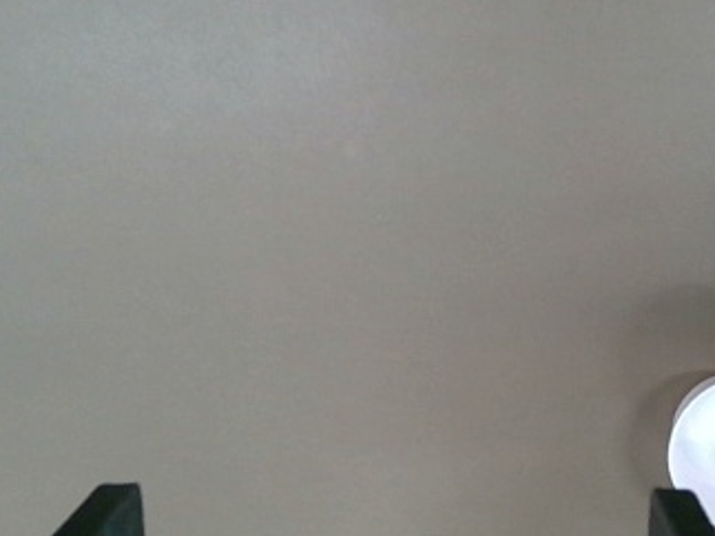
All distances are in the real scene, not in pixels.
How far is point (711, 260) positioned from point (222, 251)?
368 millimetres

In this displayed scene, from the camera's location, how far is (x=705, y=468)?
0.63 metres

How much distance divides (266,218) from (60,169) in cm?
16.4

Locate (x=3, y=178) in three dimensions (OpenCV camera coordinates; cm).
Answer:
(-27.2, -7.0, 69.0)

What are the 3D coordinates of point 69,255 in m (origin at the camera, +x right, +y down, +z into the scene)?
(-0.222, -0.011, 0.694)

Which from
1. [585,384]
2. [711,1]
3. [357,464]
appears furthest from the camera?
[357,464]

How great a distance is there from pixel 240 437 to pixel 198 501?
0.217 ft

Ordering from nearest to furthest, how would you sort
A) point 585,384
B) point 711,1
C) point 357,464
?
point 711,1 < point 585,384 < point 357,464

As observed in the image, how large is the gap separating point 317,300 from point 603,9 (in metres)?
0.30

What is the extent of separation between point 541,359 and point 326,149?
0.744 ft

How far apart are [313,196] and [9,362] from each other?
0.28m

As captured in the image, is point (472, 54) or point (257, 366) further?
point (257, 366)

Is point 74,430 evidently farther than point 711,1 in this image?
Yes

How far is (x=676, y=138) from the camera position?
0.60 metres

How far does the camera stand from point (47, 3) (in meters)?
0.66

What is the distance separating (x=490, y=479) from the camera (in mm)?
672

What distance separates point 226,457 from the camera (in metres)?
0.70

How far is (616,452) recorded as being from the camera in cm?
65.1

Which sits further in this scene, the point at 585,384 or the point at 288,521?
the point at 288,521

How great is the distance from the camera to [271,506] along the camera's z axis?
2.319ft

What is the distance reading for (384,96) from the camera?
628 mm

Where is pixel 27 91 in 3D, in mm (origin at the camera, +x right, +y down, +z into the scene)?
(-249, -135, 673)

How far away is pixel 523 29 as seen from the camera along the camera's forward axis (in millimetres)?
602
